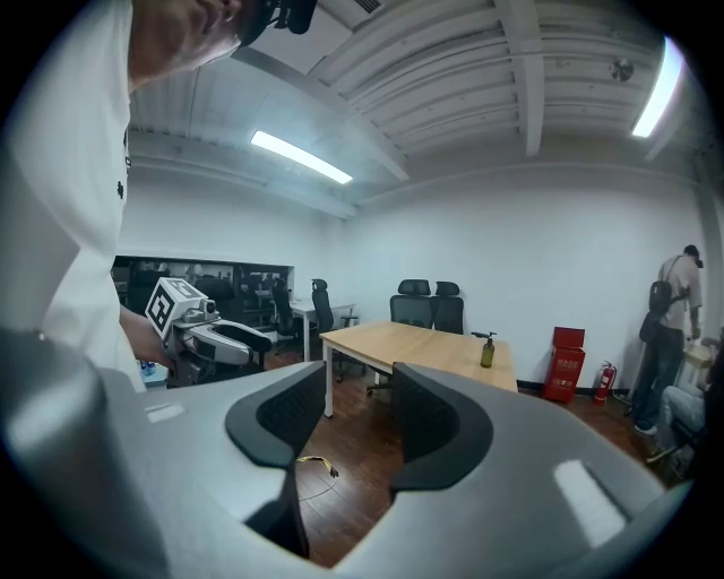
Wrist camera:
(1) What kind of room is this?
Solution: An office-like room
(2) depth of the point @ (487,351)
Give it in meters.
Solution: 0.66
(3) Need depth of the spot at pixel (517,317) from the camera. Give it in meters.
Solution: 1.31
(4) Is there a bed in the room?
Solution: No, there is no bed in view.
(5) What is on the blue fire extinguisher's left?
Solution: The extinguisher is red; a red box is on its left
